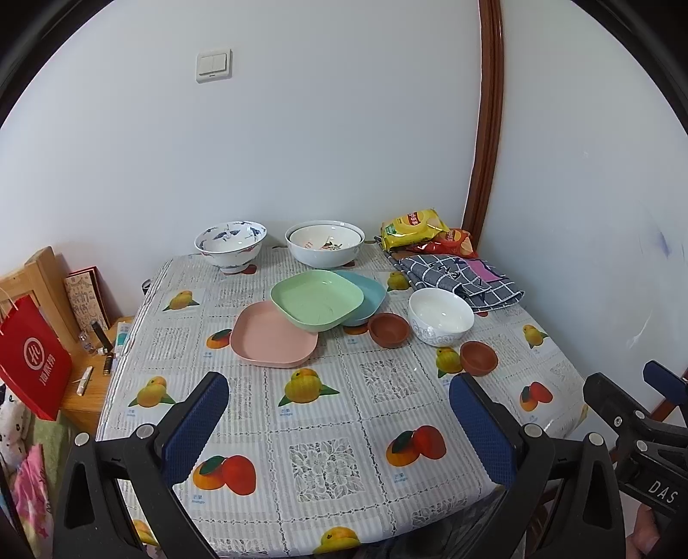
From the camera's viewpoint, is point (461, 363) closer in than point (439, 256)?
Yes
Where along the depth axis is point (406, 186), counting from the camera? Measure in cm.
72.7
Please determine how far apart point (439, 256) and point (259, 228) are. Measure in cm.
45.6
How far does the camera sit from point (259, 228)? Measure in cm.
63.1
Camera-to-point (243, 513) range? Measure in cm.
20.9
